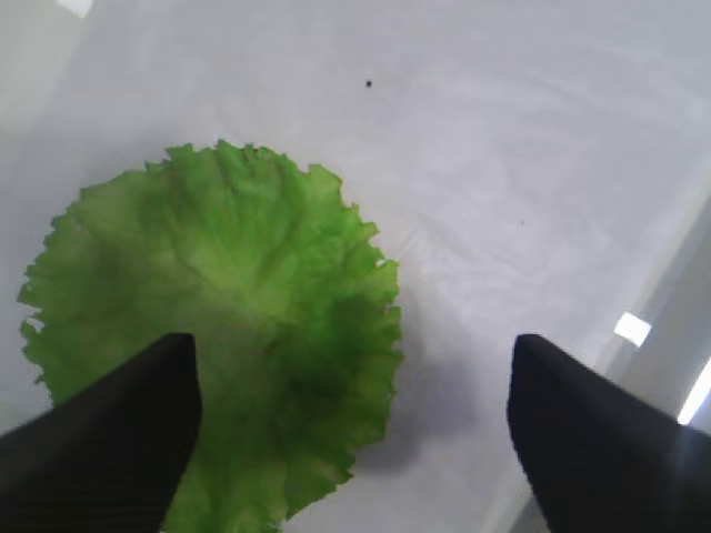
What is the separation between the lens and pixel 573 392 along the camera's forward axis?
0.300ft

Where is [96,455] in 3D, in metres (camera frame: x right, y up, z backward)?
(-0.037, -0.029, -0.078)

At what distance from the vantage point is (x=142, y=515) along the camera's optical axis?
0.095 m

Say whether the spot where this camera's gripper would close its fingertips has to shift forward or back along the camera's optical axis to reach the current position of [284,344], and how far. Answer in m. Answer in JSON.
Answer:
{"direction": "forward", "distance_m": 0.036}

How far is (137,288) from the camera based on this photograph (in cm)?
16.4

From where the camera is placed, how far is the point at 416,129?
17.9cm

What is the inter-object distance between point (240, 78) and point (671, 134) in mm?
141

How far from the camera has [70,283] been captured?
168 mm

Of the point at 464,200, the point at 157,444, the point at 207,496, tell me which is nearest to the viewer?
the point at 157,444

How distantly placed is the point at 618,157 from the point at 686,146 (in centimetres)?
2.1

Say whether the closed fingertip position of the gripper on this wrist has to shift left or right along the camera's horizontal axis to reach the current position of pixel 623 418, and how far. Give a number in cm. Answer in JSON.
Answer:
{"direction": "right", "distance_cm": 4.0}

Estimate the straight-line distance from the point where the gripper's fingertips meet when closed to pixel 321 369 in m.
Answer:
0.037

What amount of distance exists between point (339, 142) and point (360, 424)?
0.090m

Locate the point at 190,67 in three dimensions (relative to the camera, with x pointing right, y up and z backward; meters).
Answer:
(-0.058, 0.063, -0.187)

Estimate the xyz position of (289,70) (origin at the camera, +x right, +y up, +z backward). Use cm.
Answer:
(-2.3, 6.1, -18.4)

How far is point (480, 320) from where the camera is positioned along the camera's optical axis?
0.172m

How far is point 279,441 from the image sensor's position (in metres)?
0.154

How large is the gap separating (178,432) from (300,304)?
0.058 meters

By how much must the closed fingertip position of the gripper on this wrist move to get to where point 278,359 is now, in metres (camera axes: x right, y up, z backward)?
(-0.023, -0.007, -0.035)

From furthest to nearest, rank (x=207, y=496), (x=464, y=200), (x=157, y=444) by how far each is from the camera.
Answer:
(x=464, y=200) → (x=207, y=496) → (x=157, y=444)

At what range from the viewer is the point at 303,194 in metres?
0.163

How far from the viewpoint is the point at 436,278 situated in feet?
0.573

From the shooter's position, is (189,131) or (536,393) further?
(189,131)

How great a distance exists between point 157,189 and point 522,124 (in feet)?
0.385

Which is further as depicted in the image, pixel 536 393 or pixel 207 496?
pixel 207 496

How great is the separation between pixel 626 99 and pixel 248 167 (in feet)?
0.396

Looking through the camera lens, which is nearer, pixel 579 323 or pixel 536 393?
pixel 536 393
